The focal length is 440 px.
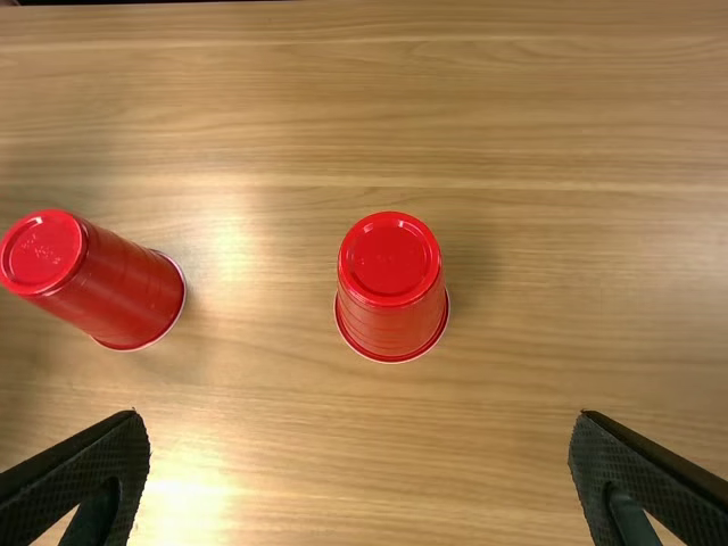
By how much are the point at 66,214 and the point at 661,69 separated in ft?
1.762

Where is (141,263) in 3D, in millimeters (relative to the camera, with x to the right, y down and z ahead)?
(-169, -9, 345)

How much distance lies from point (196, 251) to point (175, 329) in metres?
0.073

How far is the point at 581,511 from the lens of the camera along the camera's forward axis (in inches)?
12.34

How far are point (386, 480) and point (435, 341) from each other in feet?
0.368

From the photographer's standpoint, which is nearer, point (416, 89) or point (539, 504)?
point (539, 504)

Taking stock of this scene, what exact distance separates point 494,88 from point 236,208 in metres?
0.280

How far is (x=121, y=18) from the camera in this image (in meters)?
0.511

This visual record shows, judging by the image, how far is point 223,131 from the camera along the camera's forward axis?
447 mm

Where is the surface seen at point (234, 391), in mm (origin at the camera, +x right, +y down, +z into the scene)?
(-100, 96, 362)

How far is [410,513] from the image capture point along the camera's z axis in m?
0.322

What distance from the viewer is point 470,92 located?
1.432ft

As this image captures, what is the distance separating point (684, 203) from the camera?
0.382m

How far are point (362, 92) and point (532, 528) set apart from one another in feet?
1.343

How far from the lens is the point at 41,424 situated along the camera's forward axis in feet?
1.204

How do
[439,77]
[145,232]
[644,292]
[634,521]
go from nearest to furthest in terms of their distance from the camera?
[634,521] < [644,292] < [145,232] < [439,77]

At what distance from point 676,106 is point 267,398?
459 mm

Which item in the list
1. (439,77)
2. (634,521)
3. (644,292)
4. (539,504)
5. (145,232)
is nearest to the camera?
(634,521)

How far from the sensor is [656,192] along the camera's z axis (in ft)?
1.270

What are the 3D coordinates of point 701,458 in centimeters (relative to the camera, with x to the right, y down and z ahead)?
(25.1, 13.4, 31.8)

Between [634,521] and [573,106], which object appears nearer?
[634,521]

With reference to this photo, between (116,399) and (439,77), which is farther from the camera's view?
(439,77)

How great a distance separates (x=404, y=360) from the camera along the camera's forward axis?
1.166 feet
